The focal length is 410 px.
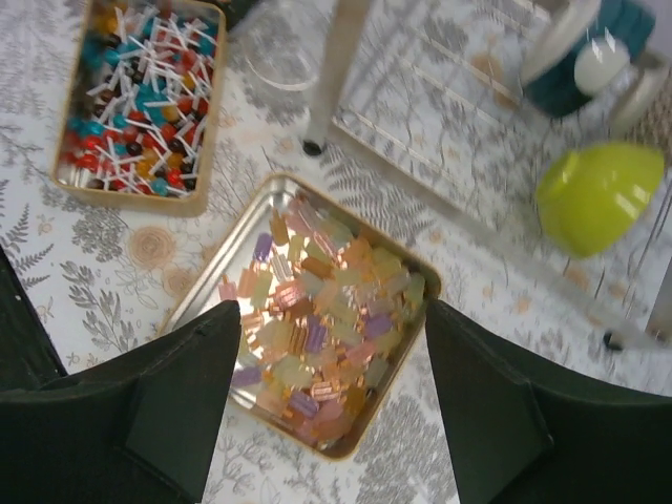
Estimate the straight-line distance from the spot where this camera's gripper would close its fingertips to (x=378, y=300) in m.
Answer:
0.238

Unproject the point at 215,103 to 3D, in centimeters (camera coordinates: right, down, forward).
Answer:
(-11.1, -14.1, 37.9)

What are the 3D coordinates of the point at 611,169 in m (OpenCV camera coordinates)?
(0.219, -0.069, 0.325)

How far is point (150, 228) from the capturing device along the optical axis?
0.379 m

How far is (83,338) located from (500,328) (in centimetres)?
39.2

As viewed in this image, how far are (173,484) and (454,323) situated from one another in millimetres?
80

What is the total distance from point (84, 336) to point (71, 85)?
0.212 meters

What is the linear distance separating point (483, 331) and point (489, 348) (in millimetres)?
14

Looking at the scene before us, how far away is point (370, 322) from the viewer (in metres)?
0.378

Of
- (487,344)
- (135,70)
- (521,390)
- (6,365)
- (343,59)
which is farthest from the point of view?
(135,70)

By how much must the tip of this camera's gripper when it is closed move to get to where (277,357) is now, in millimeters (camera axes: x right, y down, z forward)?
(-50, 70, 216)

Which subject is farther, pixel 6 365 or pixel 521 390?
pixel 6 365

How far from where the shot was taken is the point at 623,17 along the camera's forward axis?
33.8 cm

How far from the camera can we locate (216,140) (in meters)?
0.404

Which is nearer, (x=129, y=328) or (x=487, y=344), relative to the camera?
(x=487, y=344)

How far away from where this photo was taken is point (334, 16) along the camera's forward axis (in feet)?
0.825

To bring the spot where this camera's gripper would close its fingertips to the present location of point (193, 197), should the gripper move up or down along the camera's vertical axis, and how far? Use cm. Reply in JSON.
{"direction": "up", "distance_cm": 6.8}

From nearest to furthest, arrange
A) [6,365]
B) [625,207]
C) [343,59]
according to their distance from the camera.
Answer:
1. [343,59]
2. [625,207]
3. [6,365]

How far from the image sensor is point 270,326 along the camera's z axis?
1.213 ft

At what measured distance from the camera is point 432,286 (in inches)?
14.93

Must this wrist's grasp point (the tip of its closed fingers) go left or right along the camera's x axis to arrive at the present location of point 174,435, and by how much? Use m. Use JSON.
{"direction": "left", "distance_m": 0.034}

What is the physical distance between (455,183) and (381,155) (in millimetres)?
127

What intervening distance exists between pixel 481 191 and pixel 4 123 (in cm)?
46.8

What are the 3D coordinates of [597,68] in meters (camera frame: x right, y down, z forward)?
(0.222, -0.159, 0.346)

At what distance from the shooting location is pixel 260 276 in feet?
1.245

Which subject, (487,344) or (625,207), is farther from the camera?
(625,207)

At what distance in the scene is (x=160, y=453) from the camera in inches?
3.27
